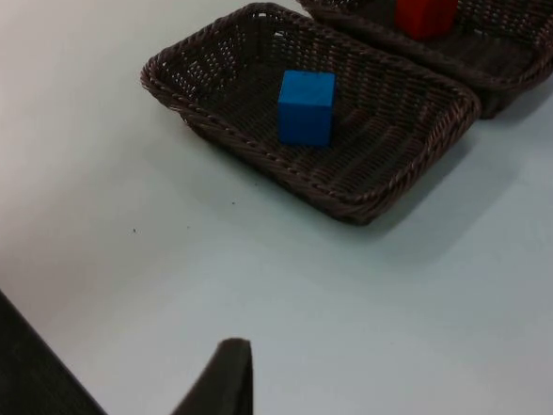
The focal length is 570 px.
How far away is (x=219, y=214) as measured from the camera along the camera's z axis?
0.52 meters

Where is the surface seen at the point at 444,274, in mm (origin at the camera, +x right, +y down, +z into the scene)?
(137, 55, 469)

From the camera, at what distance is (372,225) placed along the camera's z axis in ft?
1.66

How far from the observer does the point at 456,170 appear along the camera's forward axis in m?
0.55

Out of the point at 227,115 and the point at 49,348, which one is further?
the point at 227,115

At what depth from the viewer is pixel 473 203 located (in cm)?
52.0

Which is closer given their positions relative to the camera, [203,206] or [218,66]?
[203,206]

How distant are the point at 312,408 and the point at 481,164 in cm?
29.6

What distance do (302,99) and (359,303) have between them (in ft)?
0.64

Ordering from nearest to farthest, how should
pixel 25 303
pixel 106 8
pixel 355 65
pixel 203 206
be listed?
pixel 25 303 → pixel 203 206 → pixel 355 65 → pixel 106 8

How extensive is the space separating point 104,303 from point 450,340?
0.887 ft

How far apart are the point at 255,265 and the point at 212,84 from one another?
23.6cm

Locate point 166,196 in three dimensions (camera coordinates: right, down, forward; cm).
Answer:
(-10.3, -1.1, 53.8)

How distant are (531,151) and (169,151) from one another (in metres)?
0.36

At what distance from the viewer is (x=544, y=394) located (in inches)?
15.70

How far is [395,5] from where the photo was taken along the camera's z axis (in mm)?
718

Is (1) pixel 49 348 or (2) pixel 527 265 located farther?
(2) pixel 527 265

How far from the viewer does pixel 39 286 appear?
472 mm

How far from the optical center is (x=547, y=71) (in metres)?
0.55

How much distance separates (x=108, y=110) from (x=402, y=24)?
348 mm

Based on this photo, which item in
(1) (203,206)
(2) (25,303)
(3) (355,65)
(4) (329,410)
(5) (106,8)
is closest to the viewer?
(4) (329,410)

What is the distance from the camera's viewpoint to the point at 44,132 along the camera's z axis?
605 mm

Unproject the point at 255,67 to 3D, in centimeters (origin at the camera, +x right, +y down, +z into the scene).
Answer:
(-2.4, -15.8, 65.0)
